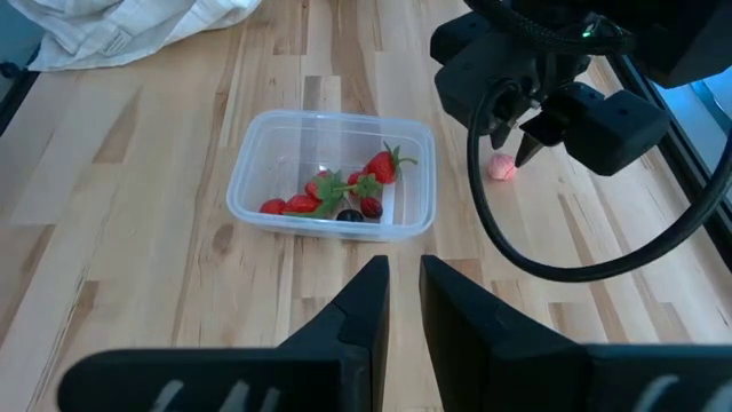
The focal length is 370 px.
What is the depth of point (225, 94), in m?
0.43
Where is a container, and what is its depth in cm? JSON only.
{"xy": [301, 143], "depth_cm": 38.8}
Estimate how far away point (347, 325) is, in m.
0.06
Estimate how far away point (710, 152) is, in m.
0.40
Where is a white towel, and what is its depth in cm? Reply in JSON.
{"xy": [103, 32], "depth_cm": 43.1}
